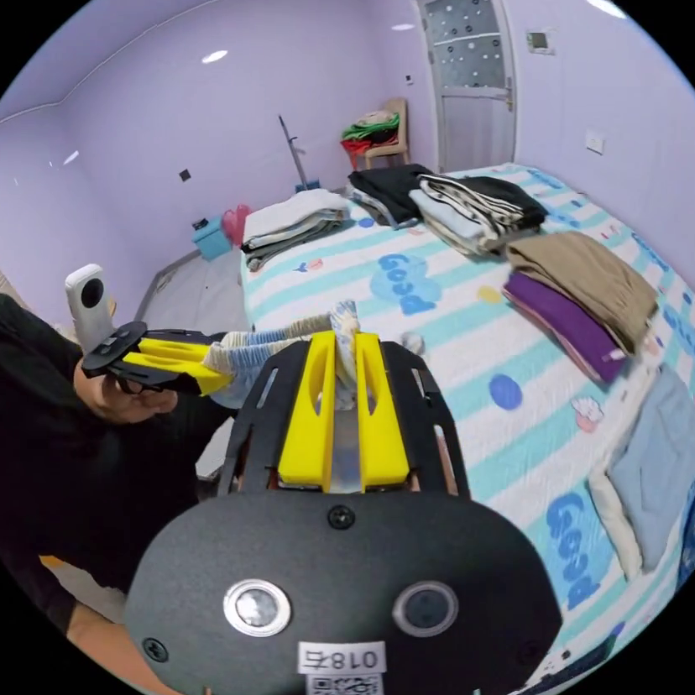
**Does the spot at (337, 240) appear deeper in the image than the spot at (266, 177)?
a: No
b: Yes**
a

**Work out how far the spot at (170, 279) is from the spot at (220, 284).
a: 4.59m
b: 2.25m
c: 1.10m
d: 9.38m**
c

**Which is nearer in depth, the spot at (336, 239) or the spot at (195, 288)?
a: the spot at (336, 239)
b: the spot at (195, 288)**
a

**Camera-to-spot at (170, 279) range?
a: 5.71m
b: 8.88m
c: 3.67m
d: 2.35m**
d

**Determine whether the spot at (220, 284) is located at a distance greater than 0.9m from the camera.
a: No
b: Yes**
b

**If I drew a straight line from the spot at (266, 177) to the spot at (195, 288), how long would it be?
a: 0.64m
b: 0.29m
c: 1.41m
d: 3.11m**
c

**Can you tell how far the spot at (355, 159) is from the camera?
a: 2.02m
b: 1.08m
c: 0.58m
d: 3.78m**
a

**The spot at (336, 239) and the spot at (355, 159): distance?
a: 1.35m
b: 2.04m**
b

